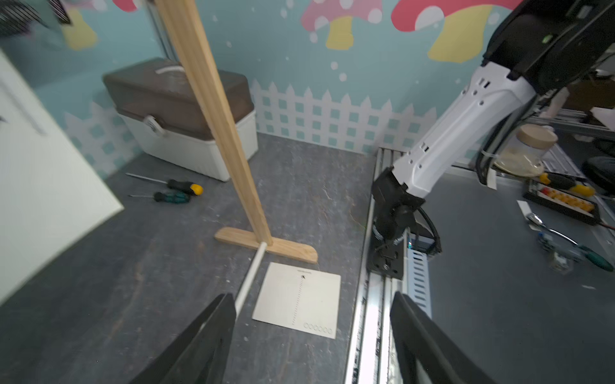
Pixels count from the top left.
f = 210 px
<question>gripper has to go left to reach the white rod seen at (246, 284)?</question>
<answer>Yes.</answer>
<question>How far ahead of your fingertips is the white rod seen at (246, 284), counting only the way the gripper faces? In mm, please.</question>
<answer>Depth-wise, along the approach, the white rod seen at (246, 284) lies in front of the fingers by 203 millimeters.</answer>
